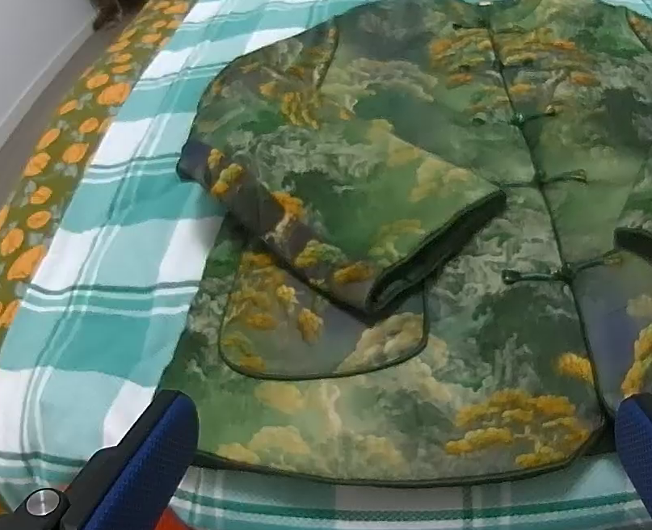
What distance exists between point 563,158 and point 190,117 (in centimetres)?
41.2

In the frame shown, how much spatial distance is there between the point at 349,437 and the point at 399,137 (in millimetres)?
276

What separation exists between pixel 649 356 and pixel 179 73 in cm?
63.9

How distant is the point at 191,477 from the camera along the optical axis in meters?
0.301

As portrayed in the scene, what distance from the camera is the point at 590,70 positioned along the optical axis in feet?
1.452

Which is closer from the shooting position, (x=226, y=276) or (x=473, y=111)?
(x=226, y=276)

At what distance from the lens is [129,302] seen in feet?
1.359

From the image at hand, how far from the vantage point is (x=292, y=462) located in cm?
26.3

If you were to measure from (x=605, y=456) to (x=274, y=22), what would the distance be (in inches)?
26.69

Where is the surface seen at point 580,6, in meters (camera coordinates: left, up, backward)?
(-0.314, 0.335, -0.519)

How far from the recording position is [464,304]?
0.309 m

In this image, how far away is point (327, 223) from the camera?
34.8cm

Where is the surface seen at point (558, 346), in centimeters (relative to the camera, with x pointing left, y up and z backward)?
(-13.3, -4.8, -26.5)

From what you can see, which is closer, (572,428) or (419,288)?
(572,428)

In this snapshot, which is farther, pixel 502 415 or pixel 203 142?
pixel 203 142

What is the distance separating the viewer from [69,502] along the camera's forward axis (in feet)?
0.248

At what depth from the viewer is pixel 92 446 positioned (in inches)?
12.41

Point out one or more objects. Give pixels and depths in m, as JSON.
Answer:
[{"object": "green jacket", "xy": [514, 220], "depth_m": 0.338}]
